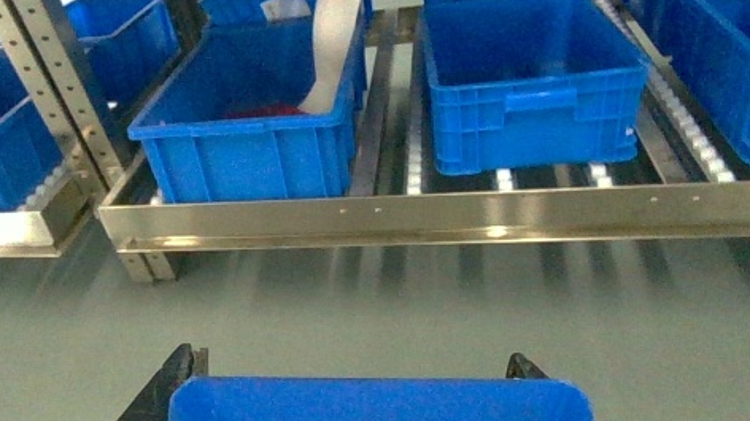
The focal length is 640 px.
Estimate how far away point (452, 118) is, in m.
1.03
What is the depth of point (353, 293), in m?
1.39
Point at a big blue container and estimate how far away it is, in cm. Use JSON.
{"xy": [547, 62], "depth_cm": 139.1}
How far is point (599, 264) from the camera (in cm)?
131.6
